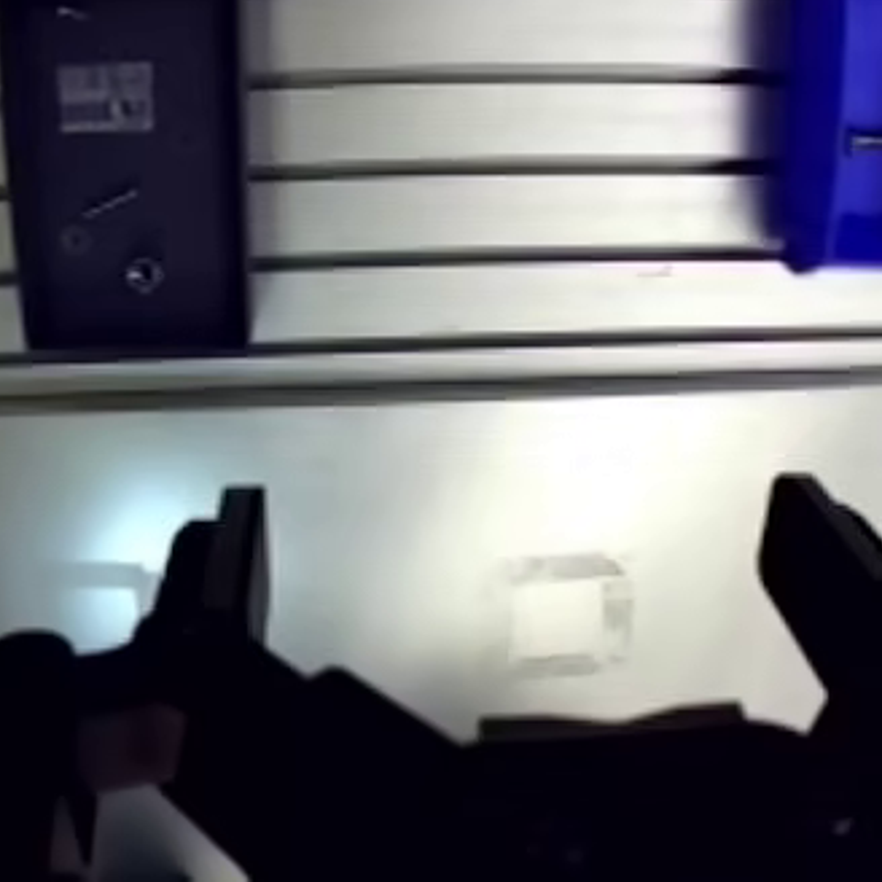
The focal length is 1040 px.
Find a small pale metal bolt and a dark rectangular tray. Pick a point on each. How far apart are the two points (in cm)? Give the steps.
Small pale metal bolt: pixel (869, 143), depth ≈ 51.3 cm
Dark rectangular tray: pixel (189, 194), depth ≈ 53.7 cm
Offset in the image plane ≈ 37.8 cm
Depth offset = 53.7 − 51.3 = 2.4 cm
Distance = √(offset in the image plane² + depth offset²) = √(37.8² + 2.4²) = 37.9 cm
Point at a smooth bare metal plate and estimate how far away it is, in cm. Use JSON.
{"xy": [549, 463], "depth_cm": 59.2}
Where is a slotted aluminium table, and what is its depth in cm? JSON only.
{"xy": [496, 125], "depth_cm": 52.4}
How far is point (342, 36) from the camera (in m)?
0.51
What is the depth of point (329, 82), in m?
0.52
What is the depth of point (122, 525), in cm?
61.7
